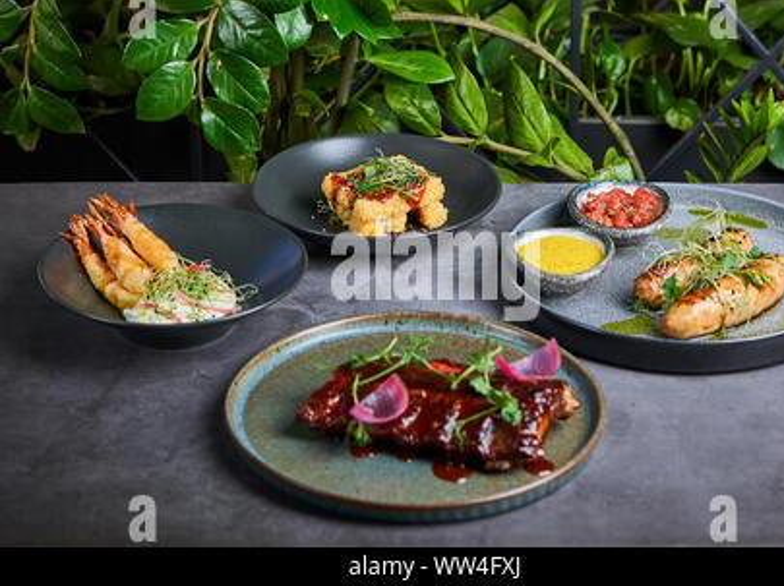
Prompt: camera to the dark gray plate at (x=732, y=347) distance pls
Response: 1113 millimetres

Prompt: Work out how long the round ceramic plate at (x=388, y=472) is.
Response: 265 millimetres

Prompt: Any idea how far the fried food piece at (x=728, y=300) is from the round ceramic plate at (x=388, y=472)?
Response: 323 millimetres

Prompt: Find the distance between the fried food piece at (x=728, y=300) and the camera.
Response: 1158 millimetres

